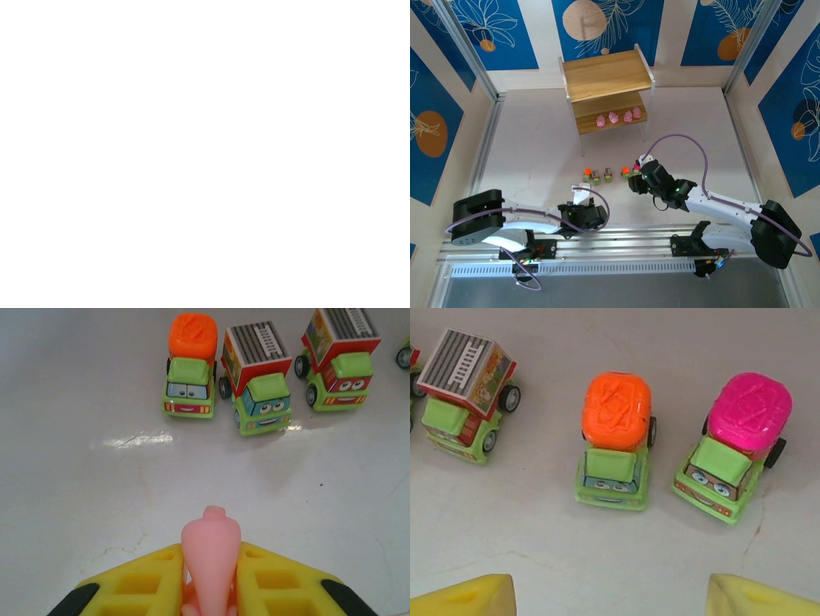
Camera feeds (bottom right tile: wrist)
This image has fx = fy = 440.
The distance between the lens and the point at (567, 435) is 7.9 inches.
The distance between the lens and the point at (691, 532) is 7.1 inches.
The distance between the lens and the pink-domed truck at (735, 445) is 6.1 inches.
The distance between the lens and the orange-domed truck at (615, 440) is 6.3 inches.
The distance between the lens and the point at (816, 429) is 7.1 inches.
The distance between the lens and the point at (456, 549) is 7.7 inches.
